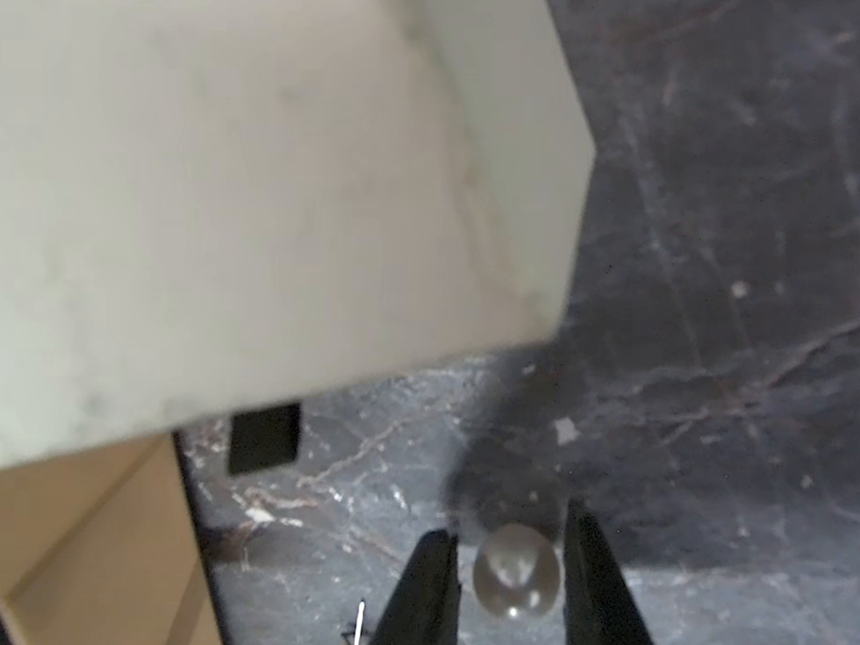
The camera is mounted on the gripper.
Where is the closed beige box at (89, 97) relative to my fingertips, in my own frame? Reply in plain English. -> 2.7 centimeters left, 7.9 centimeters up and 2.5 centimeters back in the gripper frame.
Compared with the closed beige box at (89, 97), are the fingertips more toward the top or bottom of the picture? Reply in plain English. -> The fingertips are nearer the bottom of the picture than the closed beige box at (89, 97).
